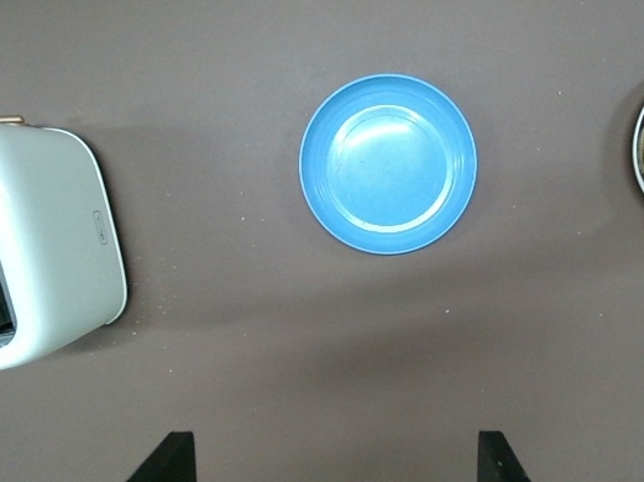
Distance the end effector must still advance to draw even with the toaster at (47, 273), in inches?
approx. 10.7 in
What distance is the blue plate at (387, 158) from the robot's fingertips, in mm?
approx. 428 mm
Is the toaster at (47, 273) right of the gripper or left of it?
left
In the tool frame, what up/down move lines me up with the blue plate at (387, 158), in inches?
5.7 in up
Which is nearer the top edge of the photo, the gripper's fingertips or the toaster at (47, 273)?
the toaster at (47, 273)
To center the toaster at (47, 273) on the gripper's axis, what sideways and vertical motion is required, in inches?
11.1 in left / 1.0 in up
